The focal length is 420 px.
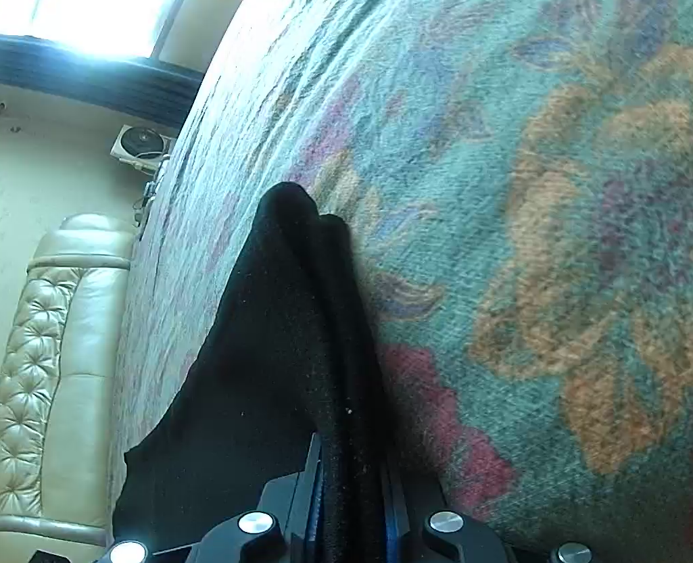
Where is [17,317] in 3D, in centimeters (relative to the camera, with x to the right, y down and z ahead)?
(-150.8, 10.0, 146.3)

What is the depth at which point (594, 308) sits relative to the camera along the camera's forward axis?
0.071m

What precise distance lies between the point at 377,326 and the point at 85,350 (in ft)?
5.705

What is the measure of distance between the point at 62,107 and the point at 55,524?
118.54 inches

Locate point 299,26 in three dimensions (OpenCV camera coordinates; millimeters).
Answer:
(-44, -245, 341)

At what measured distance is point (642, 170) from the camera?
67 millimetres

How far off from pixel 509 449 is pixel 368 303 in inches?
2.72

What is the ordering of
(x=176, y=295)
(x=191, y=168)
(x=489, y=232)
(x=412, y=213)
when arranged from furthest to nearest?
(x=191, y=168) → (x=176, y=295) → (x=412, y=213) → (x=489, y=232)

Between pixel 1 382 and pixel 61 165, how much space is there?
1.796m

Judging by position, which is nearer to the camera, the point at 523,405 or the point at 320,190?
the point at 523,405

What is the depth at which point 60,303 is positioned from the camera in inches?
61.95

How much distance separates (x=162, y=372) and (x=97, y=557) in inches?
43.78

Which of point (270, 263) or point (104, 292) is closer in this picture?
point (270, 263)

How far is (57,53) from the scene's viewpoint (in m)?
2.139

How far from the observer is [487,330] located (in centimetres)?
9.2

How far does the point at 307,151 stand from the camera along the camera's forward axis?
221 mm

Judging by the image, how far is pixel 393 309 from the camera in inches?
4.87

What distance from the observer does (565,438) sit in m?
0.069

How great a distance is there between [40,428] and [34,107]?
2.731 meters

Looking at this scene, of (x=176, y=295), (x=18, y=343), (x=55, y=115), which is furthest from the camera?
(x=55, y=115)

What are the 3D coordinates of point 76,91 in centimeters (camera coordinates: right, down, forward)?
(-199.7, -151.4, 241.2)

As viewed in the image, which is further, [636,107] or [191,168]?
[191,168]

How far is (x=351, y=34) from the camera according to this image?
22.3cm
